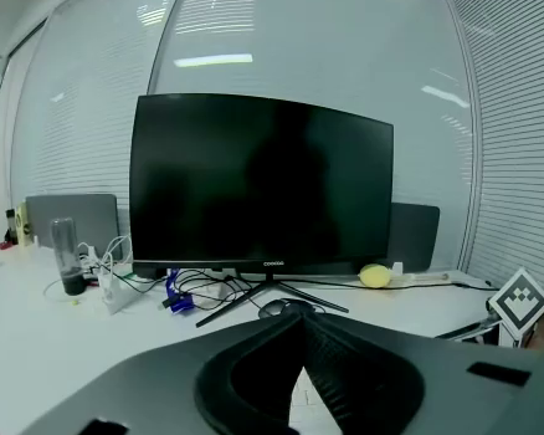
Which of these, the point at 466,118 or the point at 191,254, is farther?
the point at 466,118

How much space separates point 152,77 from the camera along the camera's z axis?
1.855 ft

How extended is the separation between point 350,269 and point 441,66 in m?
0.919

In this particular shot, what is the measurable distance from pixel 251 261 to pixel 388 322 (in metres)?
0.338

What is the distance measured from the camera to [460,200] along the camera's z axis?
0.521 metres

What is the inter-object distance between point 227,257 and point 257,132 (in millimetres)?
272

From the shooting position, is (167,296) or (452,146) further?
(452,146)

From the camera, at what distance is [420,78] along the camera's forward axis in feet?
1.569

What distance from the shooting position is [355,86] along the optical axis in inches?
20.29

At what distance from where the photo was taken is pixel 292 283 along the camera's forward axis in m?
0.520

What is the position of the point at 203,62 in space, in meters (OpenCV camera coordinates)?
(-0.263, -0.543, 0.553)

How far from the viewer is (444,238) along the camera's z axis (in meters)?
0.548

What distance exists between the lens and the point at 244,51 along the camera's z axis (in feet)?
1.757

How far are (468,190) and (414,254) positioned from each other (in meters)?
0.394

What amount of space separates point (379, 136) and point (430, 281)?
50.7cm

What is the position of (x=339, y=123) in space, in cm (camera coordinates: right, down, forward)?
(15.4, -22.5, 39.8)

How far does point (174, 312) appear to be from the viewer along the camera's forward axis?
0.356 meters

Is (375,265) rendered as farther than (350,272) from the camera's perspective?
No

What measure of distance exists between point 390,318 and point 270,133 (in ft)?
1.637

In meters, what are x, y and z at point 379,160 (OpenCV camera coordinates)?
(0.270, -0.148, 0.418)

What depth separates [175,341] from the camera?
0.302 metres
